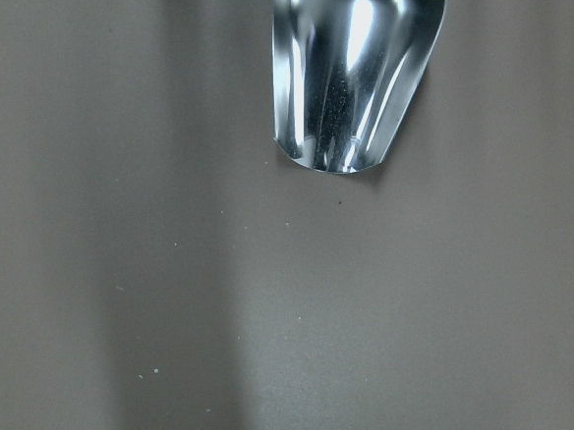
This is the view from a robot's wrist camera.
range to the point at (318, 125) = 28.2 cm.
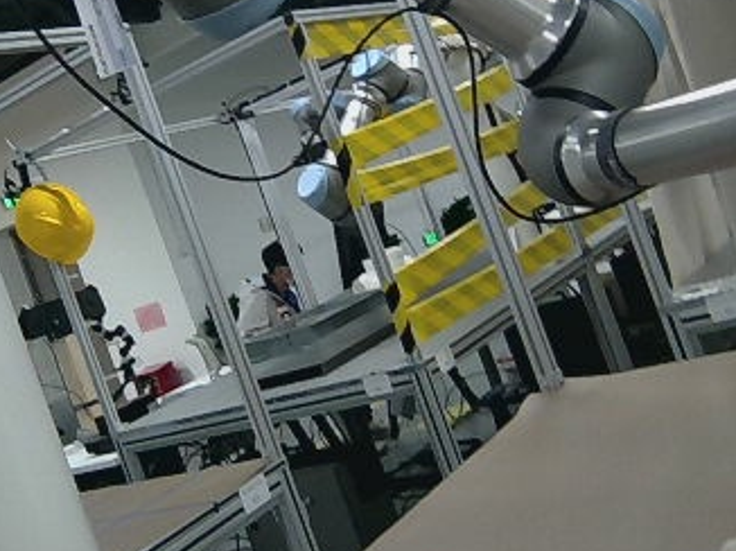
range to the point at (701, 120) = 91.4 cm.
